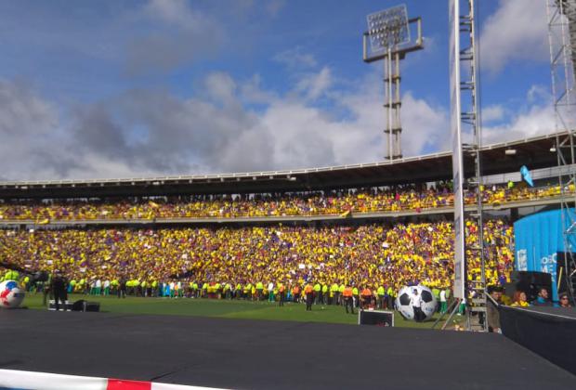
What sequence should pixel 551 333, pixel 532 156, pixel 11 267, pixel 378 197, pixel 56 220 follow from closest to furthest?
pixel 551 333
pixel 11 267
pixel 532 156
pixel 378 197
pixel 56 220

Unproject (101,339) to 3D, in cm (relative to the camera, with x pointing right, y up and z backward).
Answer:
(-242, -187, -593)

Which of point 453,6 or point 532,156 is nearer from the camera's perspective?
point 453,6

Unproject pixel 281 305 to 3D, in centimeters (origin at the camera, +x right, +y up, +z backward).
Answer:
(-34, -625, -2577)

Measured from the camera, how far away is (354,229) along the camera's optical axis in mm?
37094

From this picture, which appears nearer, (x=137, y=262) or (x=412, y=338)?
(x=412, y=338)

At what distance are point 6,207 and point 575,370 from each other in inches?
2221

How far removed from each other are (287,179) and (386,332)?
35.3 meters

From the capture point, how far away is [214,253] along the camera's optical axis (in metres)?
39.1

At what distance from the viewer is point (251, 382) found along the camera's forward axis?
3.55 metres

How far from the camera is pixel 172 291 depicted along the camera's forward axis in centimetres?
3366

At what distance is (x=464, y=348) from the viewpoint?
577cm

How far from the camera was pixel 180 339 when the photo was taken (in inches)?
242

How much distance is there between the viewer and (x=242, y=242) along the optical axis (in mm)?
39500

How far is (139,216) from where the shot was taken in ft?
147

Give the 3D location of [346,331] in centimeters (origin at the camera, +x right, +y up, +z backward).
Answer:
(97, -225, -750)

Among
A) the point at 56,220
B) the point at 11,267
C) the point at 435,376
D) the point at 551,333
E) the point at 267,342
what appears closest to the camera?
the point at 435,376

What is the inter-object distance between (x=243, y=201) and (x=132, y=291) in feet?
43.2

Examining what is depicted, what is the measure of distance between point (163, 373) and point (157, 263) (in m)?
37.1

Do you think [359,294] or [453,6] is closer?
[453,6]

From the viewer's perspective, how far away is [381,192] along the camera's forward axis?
38.9m

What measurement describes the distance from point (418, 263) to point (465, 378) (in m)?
27.5

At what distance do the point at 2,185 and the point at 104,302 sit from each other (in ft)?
105
